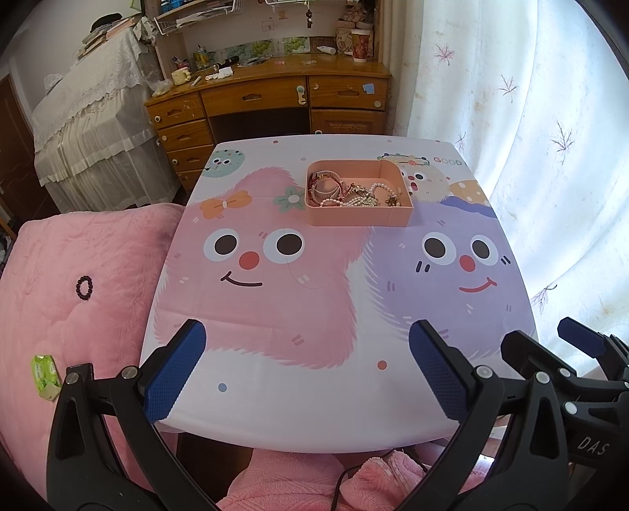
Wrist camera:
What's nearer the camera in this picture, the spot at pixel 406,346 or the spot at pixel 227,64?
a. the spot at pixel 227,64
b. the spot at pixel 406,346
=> b
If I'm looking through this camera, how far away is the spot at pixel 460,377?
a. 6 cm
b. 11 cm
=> a
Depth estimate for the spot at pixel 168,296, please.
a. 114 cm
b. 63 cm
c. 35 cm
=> c
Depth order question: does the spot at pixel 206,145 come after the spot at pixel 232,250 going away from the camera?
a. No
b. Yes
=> b
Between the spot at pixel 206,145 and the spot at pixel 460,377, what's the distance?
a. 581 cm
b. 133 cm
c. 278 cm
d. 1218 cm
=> b
